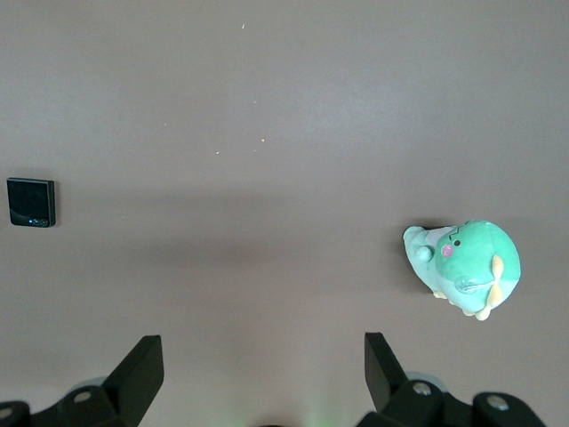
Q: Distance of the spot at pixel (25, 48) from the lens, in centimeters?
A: 56.1 cm
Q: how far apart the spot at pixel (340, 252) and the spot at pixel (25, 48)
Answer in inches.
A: 24.7 in
